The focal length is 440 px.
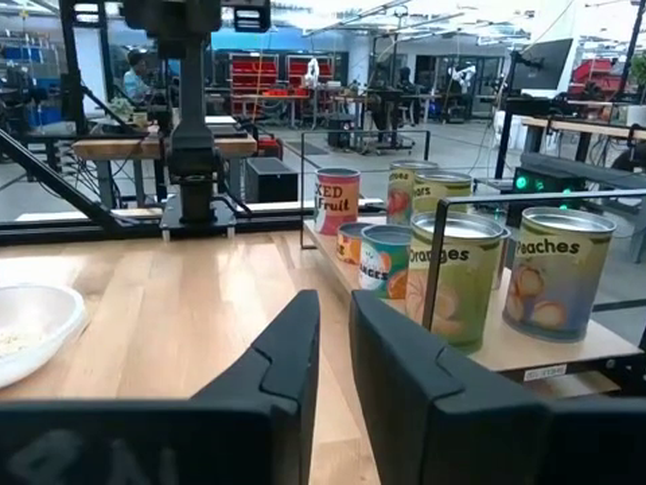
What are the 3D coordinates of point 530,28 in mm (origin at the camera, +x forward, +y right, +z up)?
(4170, 1934, 1991)

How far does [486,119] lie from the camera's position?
4.673 m

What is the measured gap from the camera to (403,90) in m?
4.480

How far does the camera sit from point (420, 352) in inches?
2.88

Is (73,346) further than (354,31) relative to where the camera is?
No

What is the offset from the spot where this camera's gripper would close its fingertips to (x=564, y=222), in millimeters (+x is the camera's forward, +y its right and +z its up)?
(246, 186, 34)

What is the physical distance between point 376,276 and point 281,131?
4154 mm

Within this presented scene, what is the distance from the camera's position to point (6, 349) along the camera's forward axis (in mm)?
387

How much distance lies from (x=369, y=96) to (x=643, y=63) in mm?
2226

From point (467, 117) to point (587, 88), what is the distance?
54.96 inches

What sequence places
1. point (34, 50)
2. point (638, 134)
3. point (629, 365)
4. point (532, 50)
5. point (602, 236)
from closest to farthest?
point (602, 236)
point (629, 365)
point (638, 134)
point (532, 50)
point (34, 50)

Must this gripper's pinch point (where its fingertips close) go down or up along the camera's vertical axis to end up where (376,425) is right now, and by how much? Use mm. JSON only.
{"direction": "down", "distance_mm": 17}

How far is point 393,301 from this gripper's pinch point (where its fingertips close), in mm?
337

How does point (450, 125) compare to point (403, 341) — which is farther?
point (450, 125)

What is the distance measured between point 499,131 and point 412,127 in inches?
39.13

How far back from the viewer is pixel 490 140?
14.097 feet

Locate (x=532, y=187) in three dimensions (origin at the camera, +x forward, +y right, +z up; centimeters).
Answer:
(334.4, 155.5, 40.7)

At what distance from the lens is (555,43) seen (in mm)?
3442

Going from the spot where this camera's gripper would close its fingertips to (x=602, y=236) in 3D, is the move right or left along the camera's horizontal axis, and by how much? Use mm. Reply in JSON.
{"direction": "right", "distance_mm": 205}

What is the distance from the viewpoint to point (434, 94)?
455.2 cm

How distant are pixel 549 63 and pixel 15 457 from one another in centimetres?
415.1

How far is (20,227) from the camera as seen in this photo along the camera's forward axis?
0.701m

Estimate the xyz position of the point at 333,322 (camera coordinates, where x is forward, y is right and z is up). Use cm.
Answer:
(48.1, 1.0, -8.8)

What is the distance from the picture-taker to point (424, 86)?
4.539 meters

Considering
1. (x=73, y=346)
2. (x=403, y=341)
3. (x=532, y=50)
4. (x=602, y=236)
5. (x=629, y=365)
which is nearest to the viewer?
(x=403, y=341)

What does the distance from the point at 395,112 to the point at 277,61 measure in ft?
4.205
